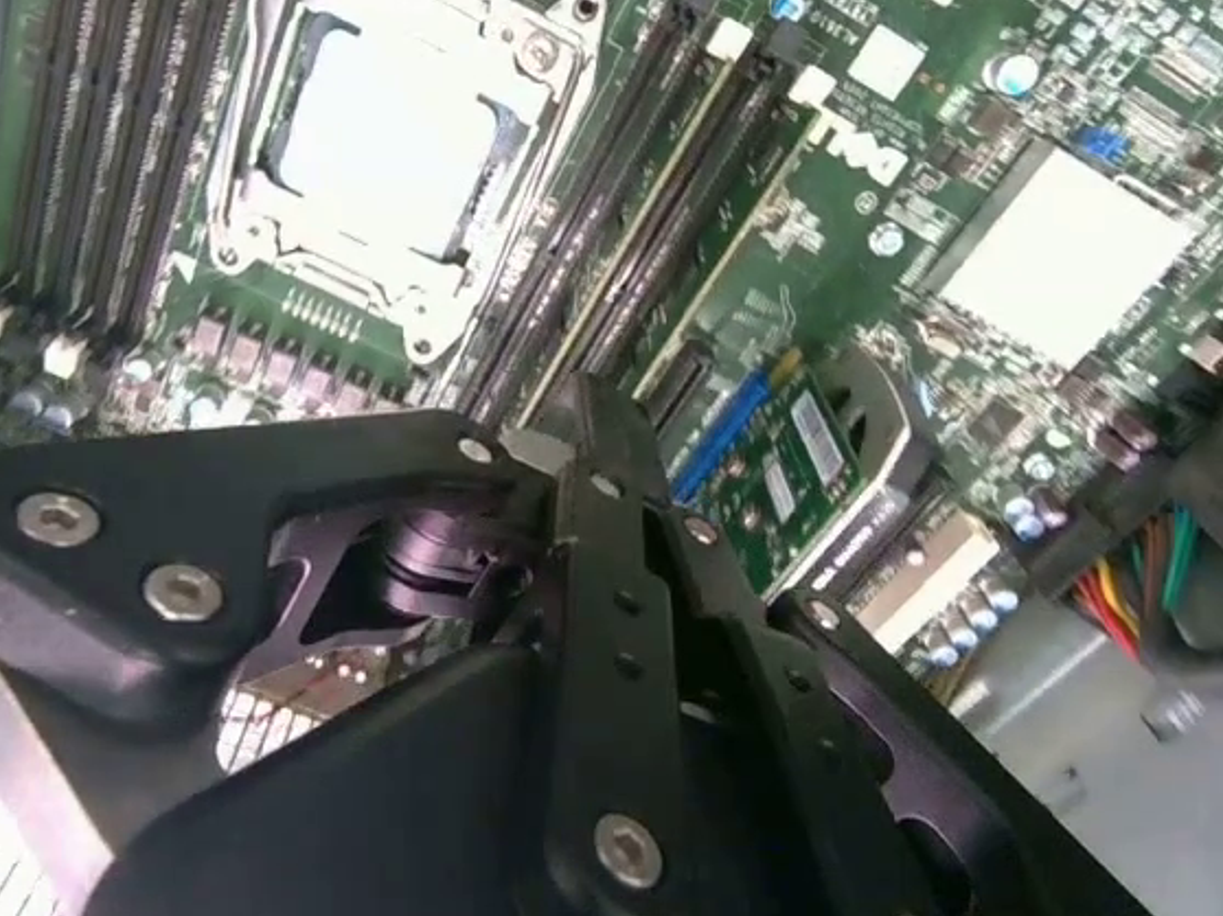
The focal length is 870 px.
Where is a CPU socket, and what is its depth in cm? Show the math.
Pixel: (404, 106)
Opposite edges: (226, 108), (544, 182)
Apparent span = √((544 − 226)² + (182 − 108)²) = 326 px
Real span ≈ 7.8 cm
Depth = focal length × real span ÷ apparent span = 870 × 7.8 ÷ 326 = 20.8 cm
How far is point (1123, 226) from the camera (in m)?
0.206
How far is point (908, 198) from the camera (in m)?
0.214
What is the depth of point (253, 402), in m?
0.253
